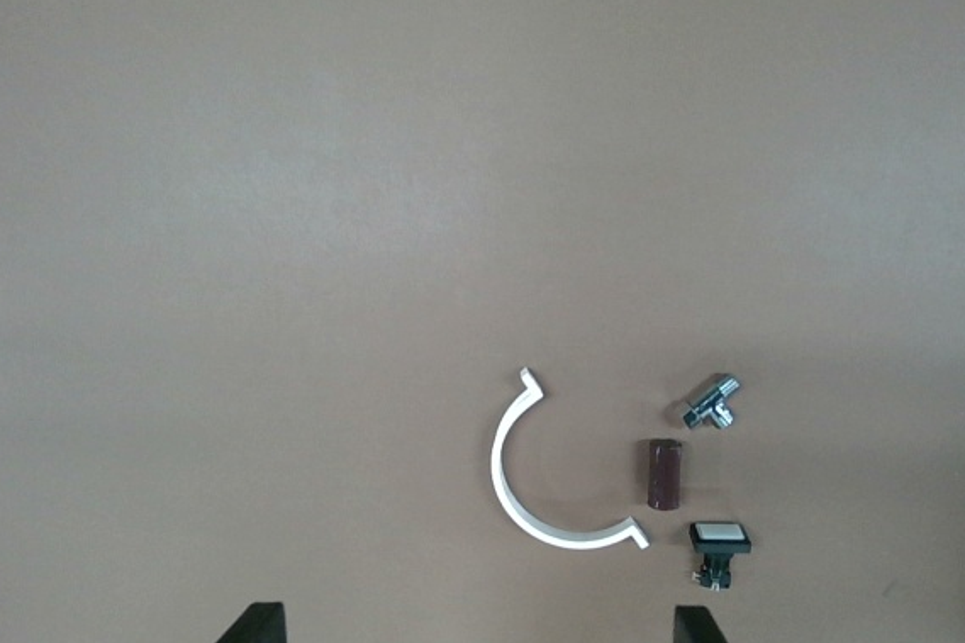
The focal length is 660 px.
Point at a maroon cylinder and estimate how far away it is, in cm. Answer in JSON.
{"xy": [663, 453], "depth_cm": 59.1}
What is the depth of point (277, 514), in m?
0.65
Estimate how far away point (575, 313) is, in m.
0.60
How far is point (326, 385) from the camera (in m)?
0.62
